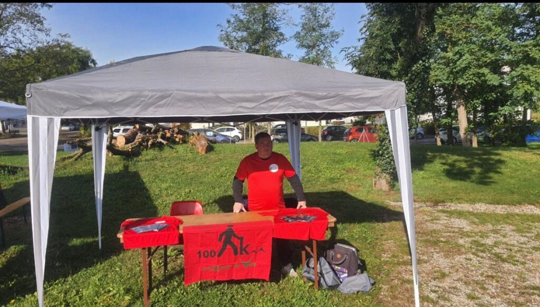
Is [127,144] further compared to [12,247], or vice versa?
[127,144]

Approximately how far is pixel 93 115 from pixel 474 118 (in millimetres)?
19692

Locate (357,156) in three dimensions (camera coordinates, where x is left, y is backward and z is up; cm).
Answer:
(-315, -1285, -11)

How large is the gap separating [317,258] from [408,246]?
158cm

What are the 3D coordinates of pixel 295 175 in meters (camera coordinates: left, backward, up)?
(-0.30, -4.19, -0.26)

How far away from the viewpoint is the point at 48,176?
2.99m

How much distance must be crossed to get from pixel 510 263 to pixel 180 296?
13.1 ft

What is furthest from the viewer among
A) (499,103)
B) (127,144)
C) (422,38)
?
(499,103)

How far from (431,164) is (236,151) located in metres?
6.76

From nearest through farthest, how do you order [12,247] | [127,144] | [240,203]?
[240,203], [12,247], [127,144]

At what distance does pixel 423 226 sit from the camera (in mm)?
6055

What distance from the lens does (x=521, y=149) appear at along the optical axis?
1480 cm

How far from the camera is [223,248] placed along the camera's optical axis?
11.1 ft

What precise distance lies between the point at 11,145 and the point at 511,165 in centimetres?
2915

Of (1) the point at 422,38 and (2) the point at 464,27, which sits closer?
(1) the point at 422,38

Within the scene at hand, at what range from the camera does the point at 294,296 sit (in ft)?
11.6

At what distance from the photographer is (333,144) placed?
1612 cm

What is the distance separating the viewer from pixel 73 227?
6.02 metres

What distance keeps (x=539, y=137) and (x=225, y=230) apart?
2553 centimetres

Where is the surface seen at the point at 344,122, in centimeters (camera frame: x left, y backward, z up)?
(-989, -4753, 412)

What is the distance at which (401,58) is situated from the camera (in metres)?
8.05

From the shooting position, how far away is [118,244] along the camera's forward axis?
5.13 meters

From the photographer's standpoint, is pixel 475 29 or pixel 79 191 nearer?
pixel 79 191
